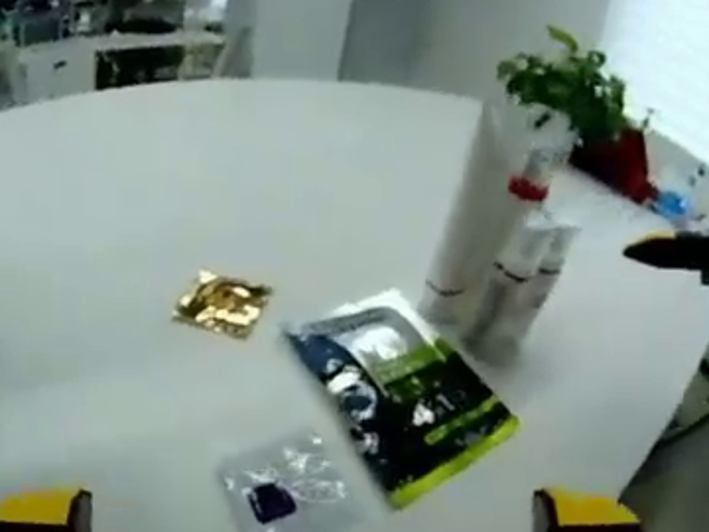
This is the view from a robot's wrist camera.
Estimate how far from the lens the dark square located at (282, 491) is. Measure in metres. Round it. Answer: 0.22 metres
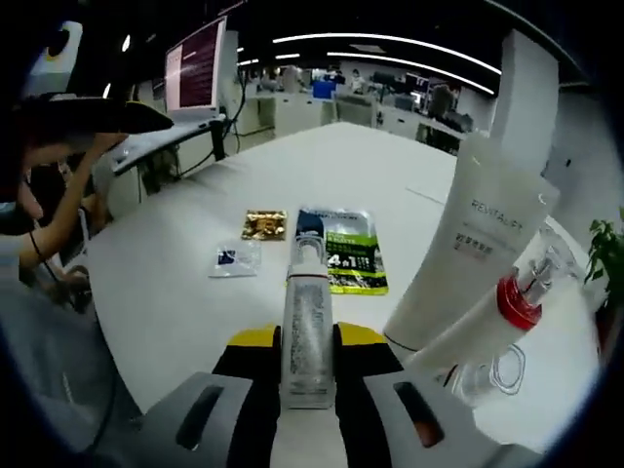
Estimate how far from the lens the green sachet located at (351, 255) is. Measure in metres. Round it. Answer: 0.26 metres
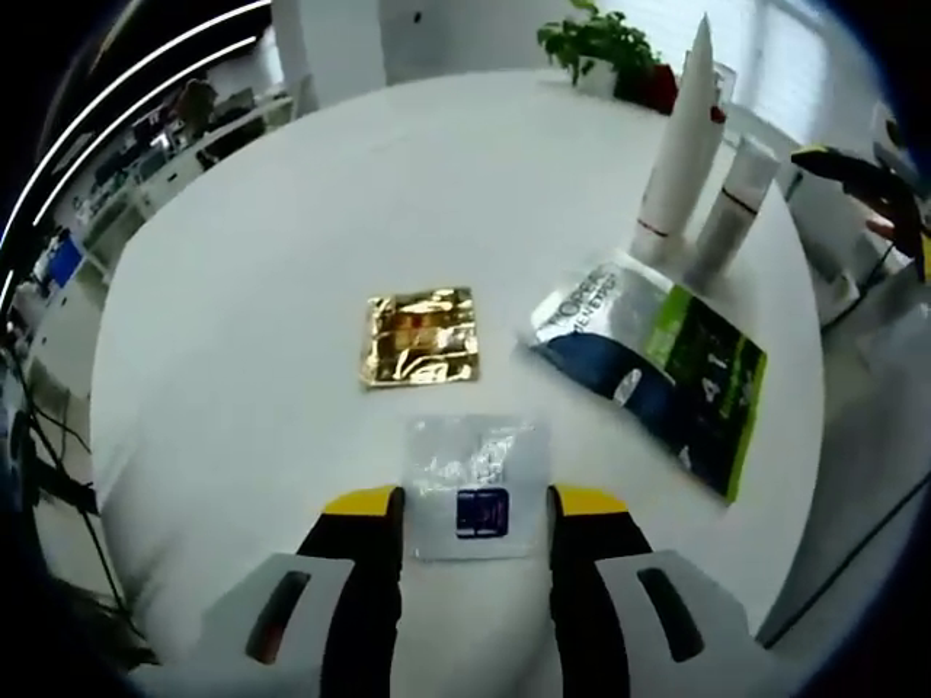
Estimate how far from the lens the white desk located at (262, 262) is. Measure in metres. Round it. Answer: 0.22 metres
